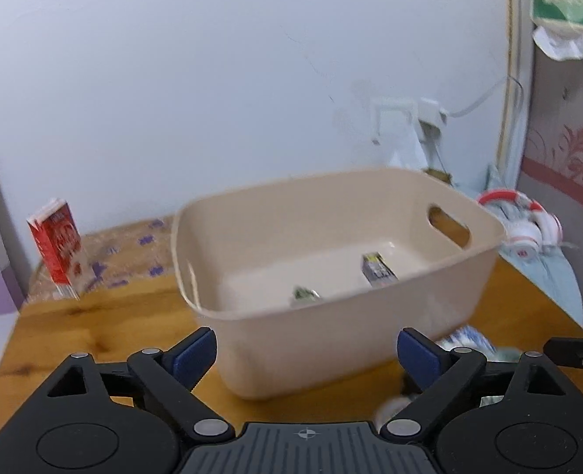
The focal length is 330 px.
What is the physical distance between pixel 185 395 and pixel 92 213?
0.609 metres

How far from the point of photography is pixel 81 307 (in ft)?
1.212

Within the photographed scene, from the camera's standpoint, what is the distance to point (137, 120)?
0.501 meters

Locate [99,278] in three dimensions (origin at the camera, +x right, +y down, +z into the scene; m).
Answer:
(-0.287, 0.059, 0.424)

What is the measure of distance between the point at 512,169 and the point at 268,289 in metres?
0.721

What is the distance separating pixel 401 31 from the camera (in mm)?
525

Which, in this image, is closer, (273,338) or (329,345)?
(273,338)

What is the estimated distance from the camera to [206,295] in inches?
13.00

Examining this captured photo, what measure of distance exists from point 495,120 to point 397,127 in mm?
308

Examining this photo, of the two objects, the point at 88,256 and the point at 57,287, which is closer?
the point at 57,287

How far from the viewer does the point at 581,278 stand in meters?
0.522

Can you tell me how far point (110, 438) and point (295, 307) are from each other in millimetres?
149

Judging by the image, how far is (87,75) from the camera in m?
0.431

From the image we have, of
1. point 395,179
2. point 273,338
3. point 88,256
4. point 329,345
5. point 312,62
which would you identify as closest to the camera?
point 273,338

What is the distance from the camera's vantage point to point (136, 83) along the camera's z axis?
46.8 cm

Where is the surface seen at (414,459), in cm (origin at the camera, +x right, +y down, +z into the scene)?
(2.2, 4.1, 4.7)

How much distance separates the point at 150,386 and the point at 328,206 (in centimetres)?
34.7

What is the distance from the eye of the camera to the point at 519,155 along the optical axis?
2.203 feet

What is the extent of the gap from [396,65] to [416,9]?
0.137 m

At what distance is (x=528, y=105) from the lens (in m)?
0.599

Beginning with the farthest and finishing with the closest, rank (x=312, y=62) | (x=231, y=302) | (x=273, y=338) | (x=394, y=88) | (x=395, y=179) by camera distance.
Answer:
(x=394, y=88) > (x=312, y=62) > (x=395, y=179) > (x=231, y=302) > (x=273, y=338)

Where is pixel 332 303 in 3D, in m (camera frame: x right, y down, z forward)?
(0.026, 0.042, 0.200)

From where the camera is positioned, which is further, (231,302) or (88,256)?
(88,256)
